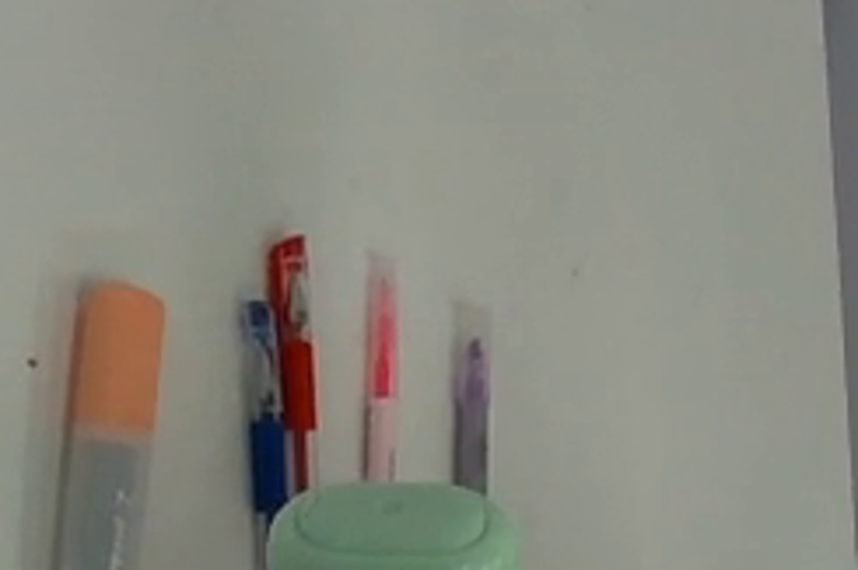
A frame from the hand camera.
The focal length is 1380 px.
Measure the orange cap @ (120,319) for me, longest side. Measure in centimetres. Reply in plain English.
My estimate is 4.1 cm.
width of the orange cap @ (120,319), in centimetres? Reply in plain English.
2.4 cm, roughly.
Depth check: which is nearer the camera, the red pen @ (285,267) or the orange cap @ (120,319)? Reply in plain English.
The orange cap, by the look of it.
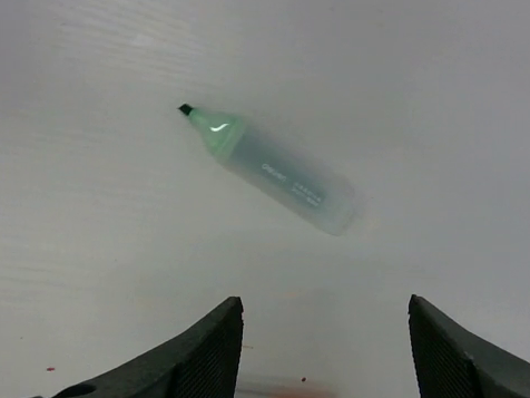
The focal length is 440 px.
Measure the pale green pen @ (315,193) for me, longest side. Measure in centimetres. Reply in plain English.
My estimate is 10.9 cm.
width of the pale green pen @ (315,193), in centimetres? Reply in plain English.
2.4 cm, roughly.
